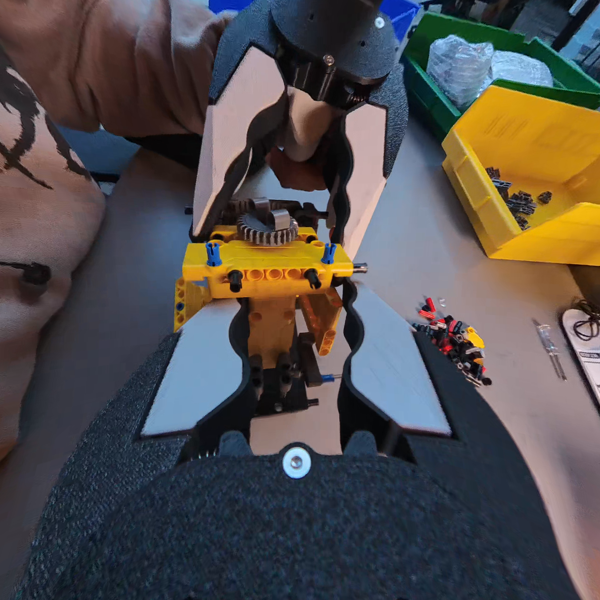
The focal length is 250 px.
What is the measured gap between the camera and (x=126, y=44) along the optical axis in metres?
0.211

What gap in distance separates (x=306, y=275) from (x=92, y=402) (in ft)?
0.589

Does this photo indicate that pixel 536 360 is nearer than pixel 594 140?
Yes

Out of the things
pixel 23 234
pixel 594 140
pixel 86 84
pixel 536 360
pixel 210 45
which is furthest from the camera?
pixel 594 140

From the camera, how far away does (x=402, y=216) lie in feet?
1.087

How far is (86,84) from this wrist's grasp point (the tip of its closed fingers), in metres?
0.278

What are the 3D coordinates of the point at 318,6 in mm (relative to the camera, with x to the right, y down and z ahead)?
(10, -156, 134)

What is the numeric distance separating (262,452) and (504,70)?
0.675m

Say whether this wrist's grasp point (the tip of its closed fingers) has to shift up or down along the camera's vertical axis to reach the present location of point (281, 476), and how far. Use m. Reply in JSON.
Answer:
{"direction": "down", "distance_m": 0.049}

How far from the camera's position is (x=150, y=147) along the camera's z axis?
0.284 m

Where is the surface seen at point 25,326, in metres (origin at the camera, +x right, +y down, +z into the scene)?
(-0.172, 0.017, 0.157)

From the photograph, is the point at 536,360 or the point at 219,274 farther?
the point at 536,360

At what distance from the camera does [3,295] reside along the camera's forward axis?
15.0 centimetres

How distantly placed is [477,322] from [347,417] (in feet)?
0.876

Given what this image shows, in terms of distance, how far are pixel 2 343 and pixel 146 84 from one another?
0.236 meters

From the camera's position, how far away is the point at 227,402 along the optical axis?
67 millimetres

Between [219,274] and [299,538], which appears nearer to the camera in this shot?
[299,538]

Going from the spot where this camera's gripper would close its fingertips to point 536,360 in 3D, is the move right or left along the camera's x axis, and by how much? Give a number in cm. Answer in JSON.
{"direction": "right", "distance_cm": 24.9}

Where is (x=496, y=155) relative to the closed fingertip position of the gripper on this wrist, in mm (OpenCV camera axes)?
(314, -215, 249)

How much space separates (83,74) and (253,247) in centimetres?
26.7

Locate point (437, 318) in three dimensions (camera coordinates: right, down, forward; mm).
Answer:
(145, 19, 266)

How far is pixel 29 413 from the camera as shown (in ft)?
0.539

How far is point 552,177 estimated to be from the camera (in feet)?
1.456

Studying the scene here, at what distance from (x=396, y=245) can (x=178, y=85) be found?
270 mm

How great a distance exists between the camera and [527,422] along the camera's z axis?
0.231 m

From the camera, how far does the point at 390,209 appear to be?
0.332 metres

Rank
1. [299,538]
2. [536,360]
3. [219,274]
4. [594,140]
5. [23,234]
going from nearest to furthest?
1. [299,538]
2. [219,274]
3. [23,234]
4. [536,360]
5. [594,140]
